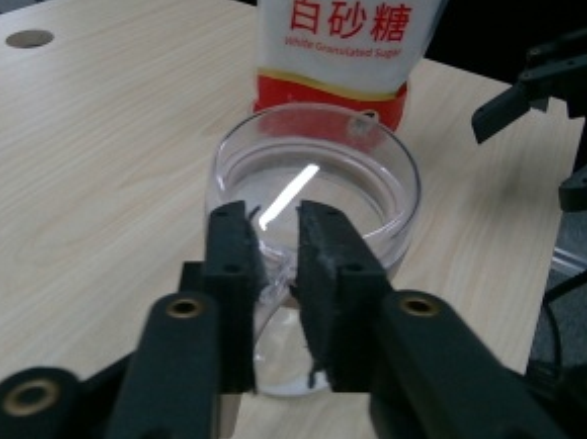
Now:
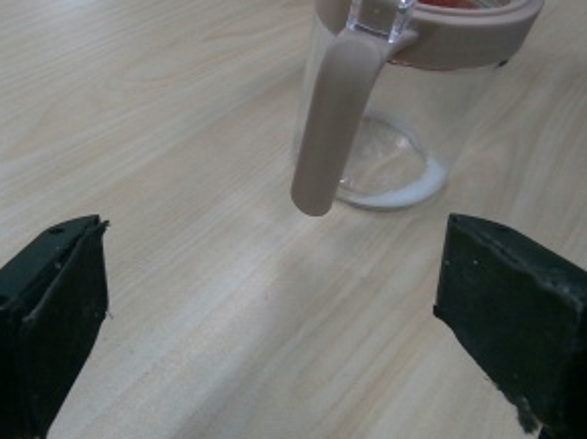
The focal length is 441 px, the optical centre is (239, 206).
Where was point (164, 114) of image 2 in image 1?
[77, 291]
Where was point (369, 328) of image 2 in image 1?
out of view
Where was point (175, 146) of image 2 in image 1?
[86, 334]
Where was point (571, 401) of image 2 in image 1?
on the gripper
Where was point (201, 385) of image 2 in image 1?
out of view
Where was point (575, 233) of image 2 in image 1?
hidden
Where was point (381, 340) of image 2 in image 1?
out of view
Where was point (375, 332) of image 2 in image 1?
out of view
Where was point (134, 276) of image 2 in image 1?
out of view
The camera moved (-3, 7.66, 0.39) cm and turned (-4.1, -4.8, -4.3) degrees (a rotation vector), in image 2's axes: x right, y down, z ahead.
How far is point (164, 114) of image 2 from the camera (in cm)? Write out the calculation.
In image 1: (77, 291)
Lens distortion: small
Corrected for the turn = (77, 291) rotated by (4.1, 4.8, 4.3) degrees = (115, 246)
Shift in y = 246 - 114 = 132 px
Pixels from centre = 246 - 206 = 40 px
Depth = (focal length · move down - pixels from centre · move ahead) / shift = (441 · 7.66 - 40 · 0.39) / 132 = (3378.06 - 15.6) / 132 = 3362.46 / 132 = 25.5 cm
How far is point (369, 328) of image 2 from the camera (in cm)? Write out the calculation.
In image 1: out of view, so can't triangulate
Depth ≈ 16.9 cm
